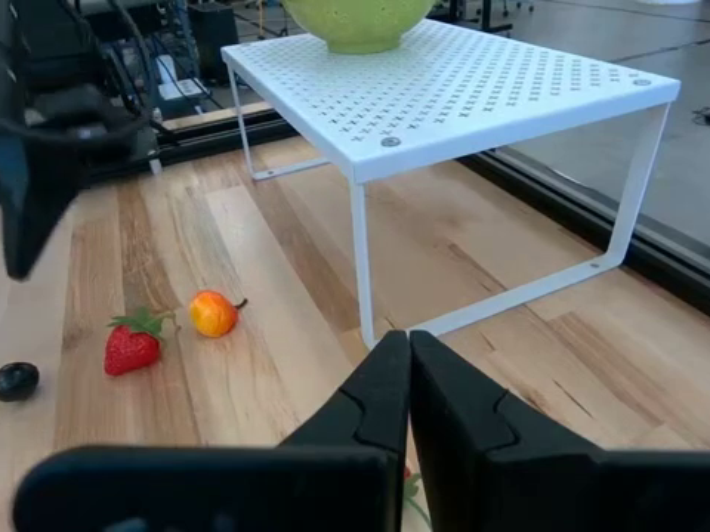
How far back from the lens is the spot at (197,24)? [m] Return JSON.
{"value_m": 3.250}
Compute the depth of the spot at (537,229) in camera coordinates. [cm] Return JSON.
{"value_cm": 41.7}
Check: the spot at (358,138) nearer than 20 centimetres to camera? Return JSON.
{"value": false}
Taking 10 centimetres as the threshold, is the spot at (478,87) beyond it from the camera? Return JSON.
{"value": true}
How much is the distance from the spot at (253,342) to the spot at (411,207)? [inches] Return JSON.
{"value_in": 8.4}
